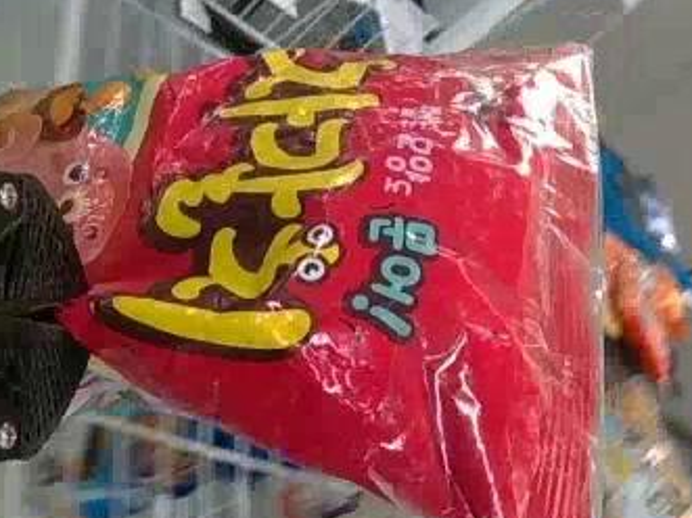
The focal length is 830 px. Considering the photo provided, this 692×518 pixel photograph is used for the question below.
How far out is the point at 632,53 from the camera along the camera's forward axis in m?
1.934

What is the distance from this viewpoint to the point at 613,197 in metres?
1.676

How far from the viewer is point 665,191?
7.221 ft

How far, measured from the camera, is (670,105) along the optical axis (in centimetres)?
197.8

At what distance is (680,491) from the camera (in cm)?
36.3

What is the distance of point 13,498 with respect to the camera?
329mm

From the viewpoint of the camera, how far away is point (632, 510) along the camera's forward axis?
13.84 inches

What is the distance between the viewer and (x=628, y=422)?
38.9 cm

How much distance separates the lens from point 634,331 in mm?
1397

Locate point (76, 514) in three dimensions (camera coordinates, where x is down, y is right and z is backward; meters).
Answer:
(0.188, -0.197, -0.594)
